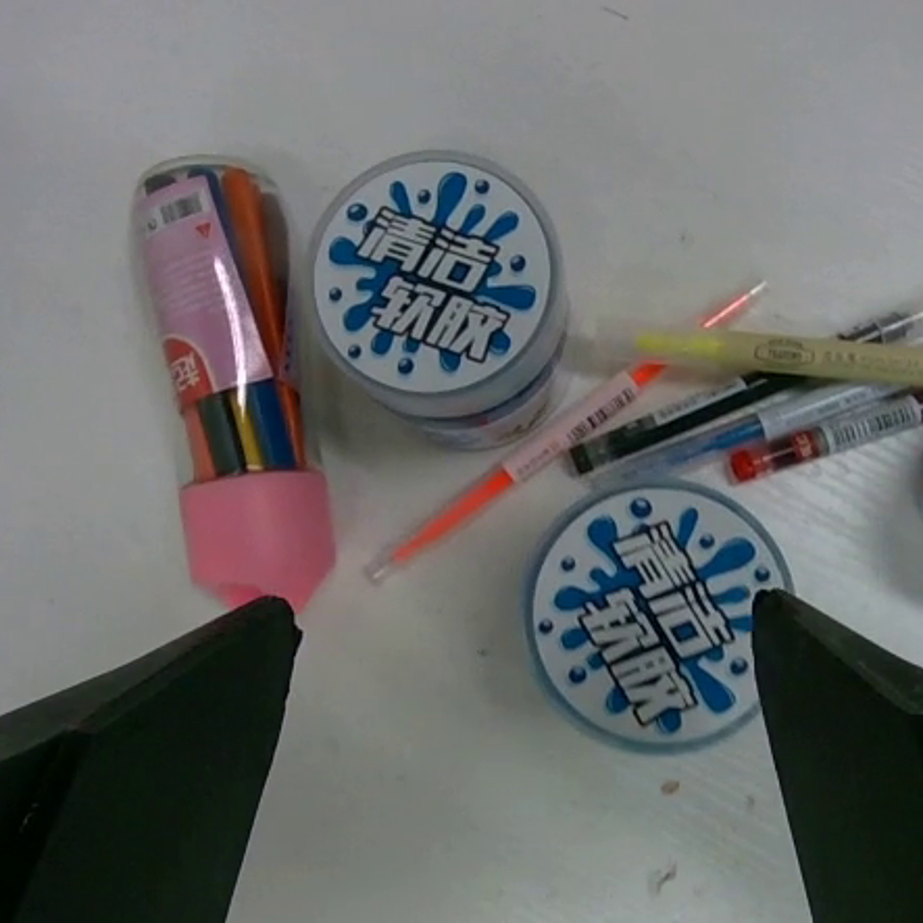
Q1. To land on the yellow pen @ (742,351), should the blue-and-white splash lid @ (644,576) move up or down on screen?
[A] down
[B] up
A1. B

Q2. Horizontally in the frame, is the hand to the right or left of the pink cap @ (257,528)?
[A] right
[B] left
A2. A

Q3. Pick right or left: where is the yellow pen @ (742,351) relative to the gripper jaws in the photo?
[A] left
[B] right
A3. B

Q4. I need the blue-and-white splash lid @ (644,576) at the pink cap @ (257,528). Do I move it left or right in the picture?
[A] left
[B] right
A4. A

Q5. Is the gripper's fingertip position past the yellow pen @ (742,351) after moving 6cm forward?
[A] No
[B] Yes
A5. A

